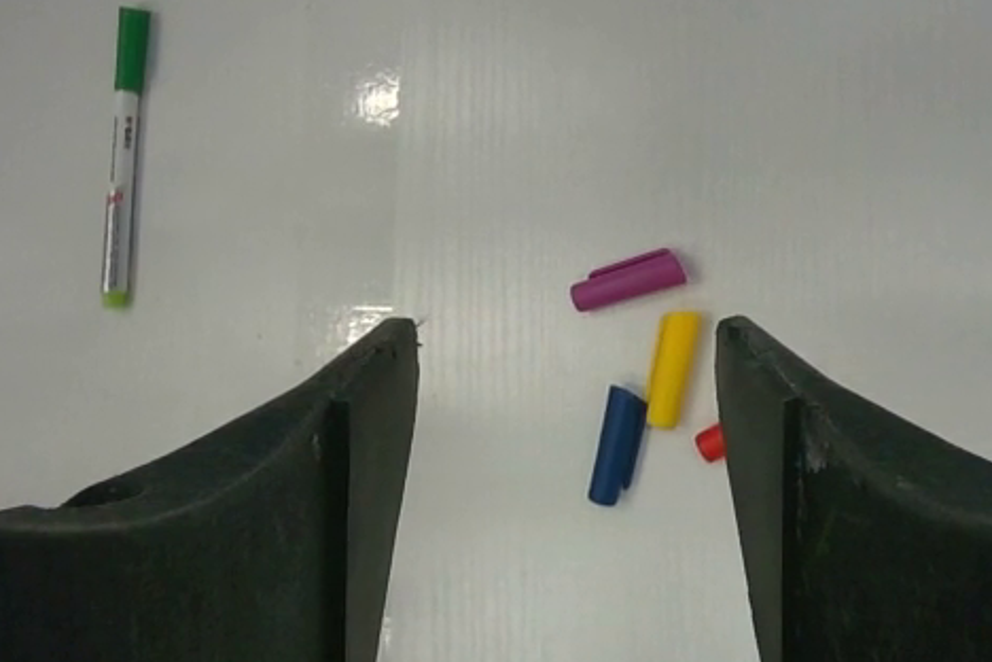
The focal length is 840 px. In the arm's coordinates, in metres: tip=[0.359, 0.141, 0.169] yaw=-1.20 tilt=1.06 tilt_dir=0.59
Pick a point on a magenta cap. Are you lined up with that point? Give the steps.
Magenta cap: pixel (639, 276)
Going straight down, the gripper lands at: (725, 343)
Offset right in the picture ≈ -0.028 m
Offset up in the picture ≈ 0.024 m
Picture right, in the arm's axes = (cos(yaw), sin(yaw)) = (cos(-1.20), sin(-1.20)) = (0.362, -0.932)
Picture up, in the arm's axes = (-sin(yaw), cos(yaw)) = (0.932, 0.362)
Move = offset right × picture right + offset up × picture up = -0.028 × (0.362, -0.932) + 0.024 × (0.932, 0.362) = (0.012, 0.035) m
Goal = tip + move = (0.359, 0.141) + (0.012, 0.035) = (0.371, 0.176) m
Distance to move = √(0.012² + 0.035²) = 0.037 m
Lined up (within 0.02 m)? 0.037 ≥ 0.02, so no
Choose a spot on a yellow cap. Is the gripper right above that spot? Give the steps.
Yellow cap: pixel (677, 340)
Going straight down, the gripper lands at: (725, 343)
Offset right in the picture ≈ -0.014 m
Offset up in the picture ≈ 0.001 m
Picture right, in the arm's axes = (cos(yaw), sin(yaw)) = (cos(-1.20), sin(-1.20)) = (0.362, -0.932)
Picture up, in the arm's axes = (-sin(yaw), cos(yaw)) = (0.932, 0.362)
Move = offset right × picture right + offset up × picture up = -0.014 × (0.362, -0.932) + 0.001 × (0.932, 0.362) = (-0.004, 0.013) m
Goal = tip + move = (0.359, 0.141) + (-0.004, 0.013) = (0.355, 0.154) m
Distance to move = √((-0.004)² + 0.013²) = 0.014 m
Lined up (within 0.02 m)? 0.014 < 0.02, so yes
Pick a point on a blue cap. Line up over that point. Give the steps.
Blue cap: pixel (626, 410)
Going straight down, the gripper lands at: (725, 343)
Offset right in the picture ≈ -0.034 m
Offset up in the picture ≈ -0.023 m
Picture right, in the arm's axes = (cos(yaw), sin(yaw)) = (cos(-1.20), sin(-1.20)) = (0.362, -0.932)
Picture up, in the arm's axes = (-sin(yaw), cos(yaw)) = (0.932, 0.362)
Move = offset right × picture right + offset up × picture up = -0.034 × (0.362, -0.932) + (-0.023) × (0.932, 0.362) = (-0.034, 0.023) m
Goal = tip + move = (0.359, 0.141) + (-0.034, 0.023) = (0.325, 0.164) m
Distance to move = √((-0.034)² + 0.023²) = 0.041 m
Lined up before moving (within 0.02 m)? 0.041 ≥ 0.02, so no
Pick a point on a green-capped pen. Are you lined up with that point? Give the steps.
Green-capped pen: pixel (136, 22)
Going straight down, the gripper lands at: (725, 343)
Offset right in the picture ≈ -0.268 m
Offset up in the picture ≈ 0.150 m
Picture right, in the arm's axes = (cos(yaw), sin(yaw)) = (cos(-1.20), sin(-1.20)) = (0.362, -0.932)
Picture up, in the arm's axes = (-sin(yaw), cos(yaw)) = (0.932, 0.362)
Move = offset right × picture right + offset up × picture up = -0.268 × (0.362, -0.932) + 0.150 × (0.932, 0.362) = (0.043, 0.304) m
Goal = tip + move = (0.359, 0.141) + (0.043, 0.304) = (0.402, 0.445) m
Distance to move = √(0.043² + 0.304²) = 0.307 m
Lined up (within 0.02 m)? 0.307 ≥ 0.02, so no
